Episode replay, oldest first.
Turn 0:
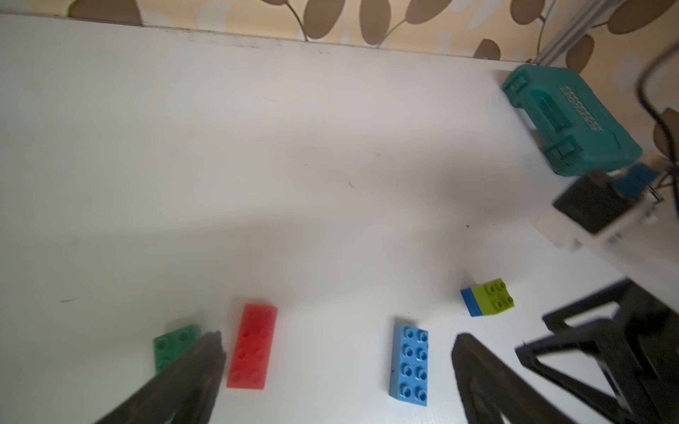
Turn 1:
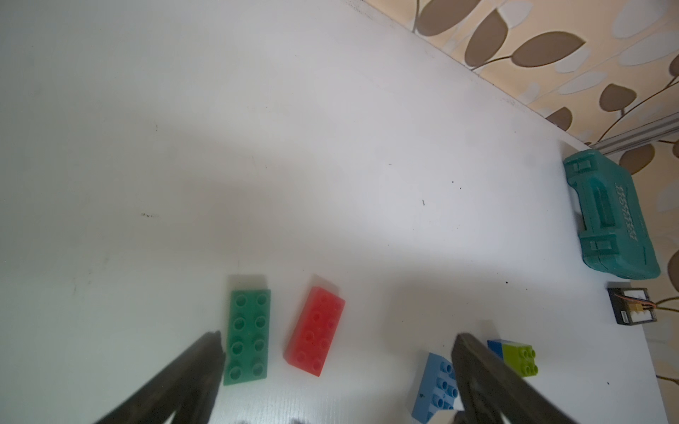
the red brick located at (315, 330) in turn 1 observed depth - 21.0 cm
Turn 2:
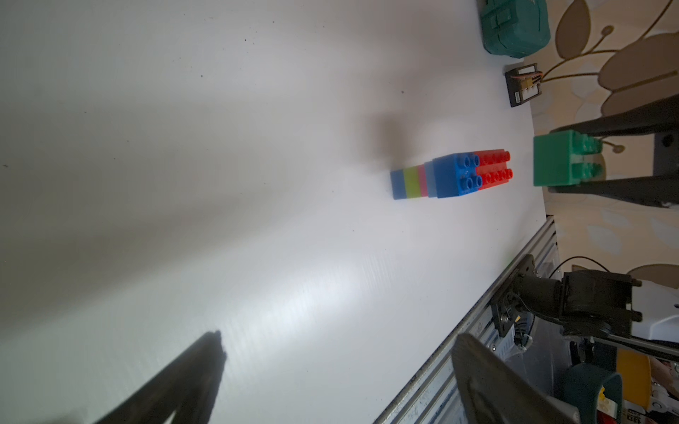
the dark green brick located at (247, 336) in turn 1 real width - 3.1 cm
